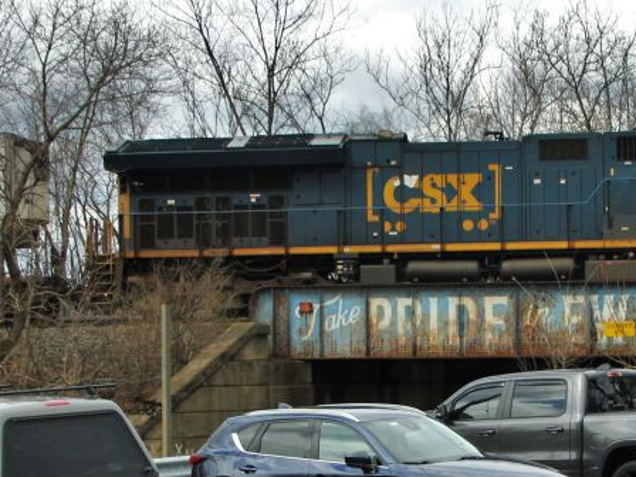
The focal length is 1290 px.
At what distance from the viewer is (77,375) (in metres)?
26.9

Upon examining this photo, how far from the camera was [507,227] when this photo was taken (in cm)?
3247

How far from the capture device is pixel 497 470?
11.5 metres

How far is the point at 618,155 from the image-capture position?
32008 mm

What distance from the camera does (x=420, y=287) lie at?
99.4 ft

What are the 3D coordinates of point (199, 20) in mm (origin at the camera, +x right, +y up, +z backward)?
(-4498, 8298, -49286)

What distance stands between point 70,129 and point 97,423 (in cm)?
3184

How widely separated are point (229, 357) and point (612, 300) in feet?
28.6

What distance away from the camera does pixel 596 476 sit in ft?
47.2

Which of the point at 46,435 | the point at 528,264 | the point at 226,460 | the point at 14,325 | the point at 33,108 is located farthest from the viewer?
the point at 33,108

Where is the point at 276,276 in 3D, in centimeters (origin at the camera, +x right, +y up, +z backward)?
(-109, -98, -3392)

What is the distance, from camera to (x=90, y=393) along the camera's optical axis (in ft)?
31.6

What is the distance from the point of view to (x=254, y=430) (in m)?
12.8

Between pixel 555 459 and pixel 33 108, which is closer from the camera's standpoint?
pixel 555 459

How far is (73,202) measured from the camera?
39.6 m

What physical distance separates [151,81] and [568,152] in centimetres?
1520

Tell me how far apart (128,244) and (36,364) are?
754 centimetres

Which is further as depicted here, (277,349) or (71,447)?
(277,349)

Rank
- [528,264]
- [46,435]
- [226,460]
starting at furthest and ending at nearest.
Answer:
[528,264] > [226,460] > [46,435]

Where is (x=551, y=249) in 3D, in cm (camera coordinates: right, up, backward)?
(581, -27, -3179)

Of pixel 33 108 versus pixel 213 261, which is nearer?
pixel 213 261

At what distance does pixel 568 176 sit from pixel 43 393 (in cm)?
2367

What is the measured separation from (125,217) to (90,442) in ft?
83.7
